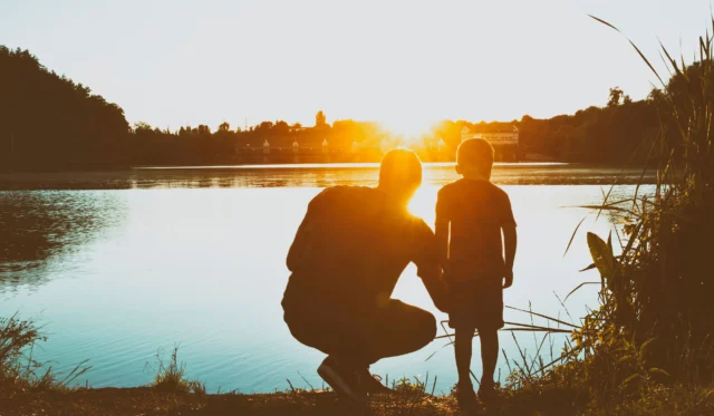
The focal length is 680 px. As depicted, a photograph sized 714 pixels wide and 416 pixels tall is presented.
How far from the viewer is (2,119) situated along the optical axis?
68.8 metres

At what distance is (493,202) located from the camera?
381 centimetres

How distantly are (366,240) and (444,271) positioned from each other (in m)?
0.56

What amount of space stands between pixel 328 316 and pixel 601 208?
176 cm

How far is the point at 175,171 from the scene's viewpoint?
7212 cm

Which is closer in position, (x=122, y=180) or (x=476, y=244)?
(x=476, y=244)

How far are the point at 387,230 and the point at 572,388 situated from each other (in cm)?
136

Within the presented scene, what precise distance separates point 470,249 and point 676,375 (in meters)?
1.33

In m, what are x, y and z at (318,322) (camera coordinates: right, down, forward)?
(-0.21, 0.61, 3.63)

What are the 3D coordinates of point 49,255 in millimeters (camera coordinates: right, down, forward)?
(-5594, 873, 12414)

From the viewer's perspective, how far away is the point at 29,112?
71312 mm

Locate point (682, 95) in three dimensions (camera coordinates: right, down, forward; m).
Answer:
(2.09, -0.72, 4.38)

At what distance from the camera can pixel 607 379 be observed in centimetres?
367

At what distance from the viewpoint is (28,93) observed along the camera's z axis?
238 feet

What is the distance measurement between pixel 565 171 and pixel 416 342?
5591 cm

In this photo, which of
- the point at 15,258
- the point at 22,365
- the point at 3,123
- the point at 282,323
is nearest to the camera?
the point at 22,365

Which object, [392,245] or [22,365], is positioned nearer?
[392,245]

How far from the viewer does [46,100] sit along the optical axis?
74250 millimetres

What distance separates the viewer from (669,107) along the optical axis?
447 cm

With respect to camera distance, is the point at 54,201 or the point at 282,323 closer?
the point at 282,323

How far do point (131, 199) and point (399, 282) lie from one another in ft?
62.9

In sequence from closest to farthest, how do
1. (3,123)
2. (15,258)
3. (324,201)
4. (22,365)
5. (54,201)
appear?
1. (324,201)
2. (22,365)
3. (15,258)
4. (54,201)
5. (3,123)

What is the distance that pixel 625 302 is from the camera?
4.10m
